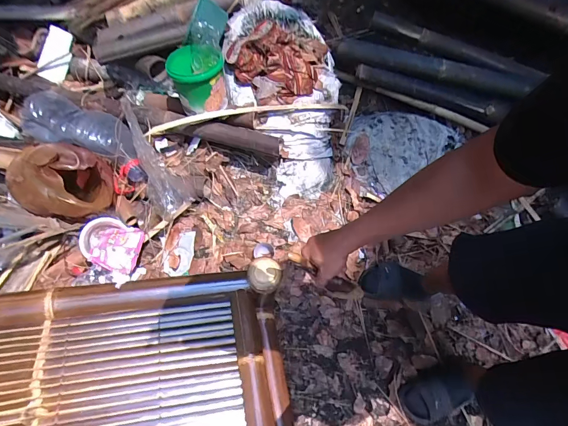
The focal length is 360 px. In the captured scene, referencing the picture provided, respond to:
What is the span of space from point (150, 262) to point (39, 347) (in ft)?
1.73

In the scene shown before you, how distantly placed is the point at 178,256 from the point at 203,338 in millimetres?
532

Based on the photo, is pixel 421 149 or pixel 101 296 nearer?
pixel 101 296

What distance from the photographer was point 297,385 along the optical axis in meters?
1.06

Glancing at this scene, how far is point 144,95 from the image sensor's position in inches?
48.69

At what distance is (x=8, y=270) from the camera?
106.4cm

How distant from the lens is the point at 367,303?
1211 millimetres

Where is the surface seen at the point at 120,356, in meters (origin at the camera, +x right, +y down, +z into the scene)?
(-0.307, 0.269, 0.671)

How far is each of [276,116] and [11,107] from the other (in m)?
1.02

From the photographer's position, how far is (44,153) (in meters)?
1.05

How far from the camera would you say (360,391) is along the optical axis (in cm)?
107.3

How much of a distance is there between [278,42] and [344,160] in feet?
1.56

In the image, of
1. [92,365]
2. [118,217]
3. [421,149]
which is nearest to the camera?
[92,365]

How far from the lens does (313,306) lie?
3.876ft

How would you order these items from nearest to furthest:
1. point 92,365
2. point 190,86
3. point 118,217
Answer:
point 92,365 < point 190,86 < point 118,217

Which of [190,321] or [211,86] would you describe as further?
[211,86]

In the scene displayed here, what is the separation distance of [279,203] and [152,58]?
62.5 centimetres

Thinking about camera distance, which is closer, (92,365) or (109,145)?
(92,365)

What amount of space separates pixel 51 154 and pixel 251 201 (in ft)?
2.04

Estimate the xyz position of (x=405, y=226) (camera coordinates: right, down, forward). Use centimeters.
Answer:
(17.1, 1.9, 50.4)

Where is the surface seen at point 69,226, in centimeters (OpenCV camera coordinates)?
(-68.4, 4.2, 114.2)

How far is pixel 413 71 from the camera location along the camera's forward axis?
1.59 meters

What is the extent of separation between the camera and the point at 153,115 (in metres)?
1.21
